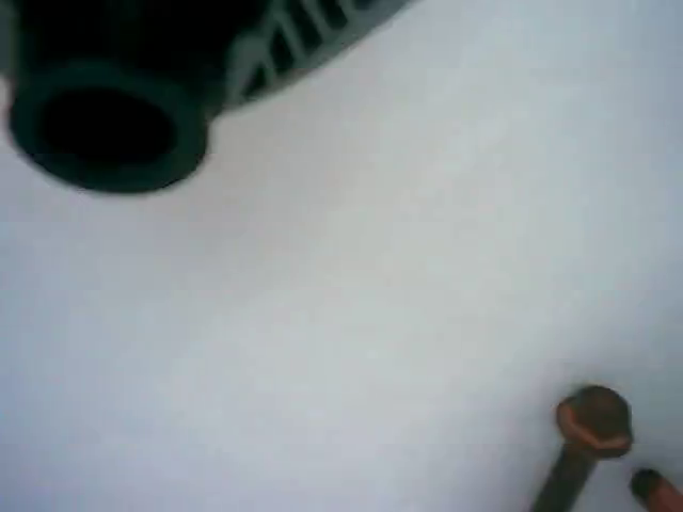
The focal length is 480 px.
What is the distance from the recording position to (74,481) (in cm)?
20.8
